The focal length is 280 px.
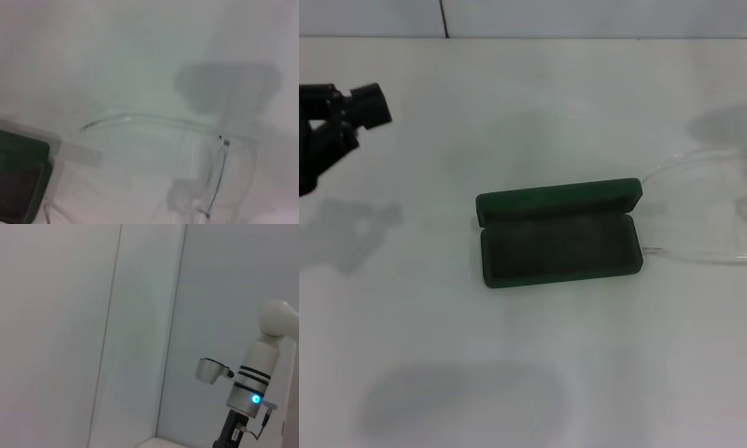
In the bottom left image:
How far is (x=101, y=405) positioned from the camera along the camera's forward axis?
0.686 m

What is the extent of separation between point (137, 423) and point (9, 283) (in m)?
0.592

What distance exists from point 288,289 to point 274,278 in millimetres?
53

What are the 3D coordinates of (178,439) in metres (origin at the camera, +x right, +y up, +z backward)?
(0.110, -0.349, -0.979)

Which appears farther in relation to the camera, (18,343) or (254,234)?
(254,234)

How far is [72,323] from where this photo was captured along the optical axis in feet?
1.832

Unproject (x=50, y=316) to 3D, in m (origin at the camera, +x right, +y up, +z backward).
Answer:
(-0.170, 0.037, -0.504)

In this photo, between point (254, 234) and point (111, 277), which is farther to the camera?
point (254, 234)

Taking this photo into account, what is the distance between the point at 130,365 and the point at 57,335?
0.307m

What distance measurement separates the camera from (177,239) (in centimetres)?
97.2

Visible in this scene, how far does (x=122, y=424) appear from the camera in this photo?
78.9cm

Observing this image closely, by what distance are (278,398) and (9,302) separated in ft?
2.562

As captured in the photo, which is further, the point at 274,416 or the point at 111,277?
the point at 274,416

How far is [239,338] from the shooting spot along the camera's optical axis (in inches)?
36.11

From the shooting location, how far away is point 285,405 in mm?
861

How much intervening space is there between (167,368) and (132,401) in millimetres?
233

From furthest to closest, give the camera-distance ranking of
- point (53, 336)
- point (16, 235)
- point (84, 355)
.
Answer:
point (84, 355), point (53, 336), point (16, 235)

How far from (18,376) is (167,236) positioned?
0.642m

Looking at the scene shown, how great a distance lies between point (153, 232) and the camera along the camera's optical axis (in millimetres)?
818

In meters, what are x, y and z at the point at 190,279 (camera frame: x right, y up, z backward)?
(0.153, 0.203, -0.997)

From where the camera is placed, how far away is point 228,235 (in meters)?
0.950

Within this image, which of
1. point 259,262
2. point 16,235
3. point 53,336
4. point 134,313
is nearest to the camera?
point 16,235

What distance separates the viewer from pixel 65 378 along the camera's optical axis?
22.09 inches
